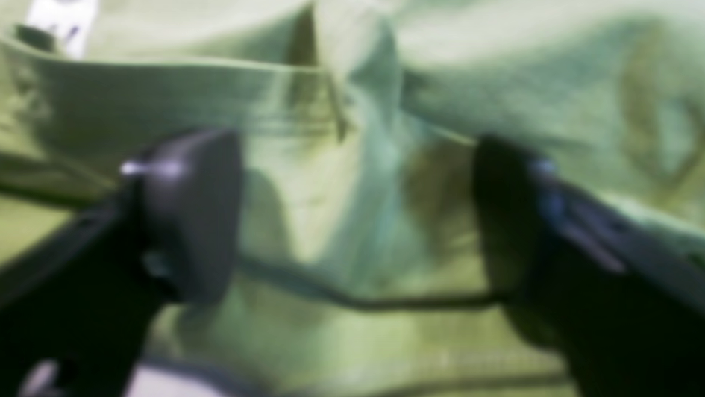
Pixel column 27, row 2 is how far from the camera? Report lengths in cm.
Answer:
Roughly 12.1 centimeters.
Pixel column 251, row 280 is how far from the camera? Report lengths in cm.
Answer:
Roughly 10.2 centimeters.
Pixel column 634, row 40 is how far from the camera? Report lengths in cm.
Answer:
Roughly 9.3 centimeters.
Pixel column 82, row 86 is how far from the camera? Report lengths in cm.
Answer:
Roughly 9.8 centimeters.
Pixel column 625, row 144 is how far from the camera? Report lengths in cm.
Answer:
Roughly 9.5 centimeters.
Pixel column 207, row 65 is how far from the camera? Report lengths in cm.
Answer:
Roughly 9.6 centimeters.
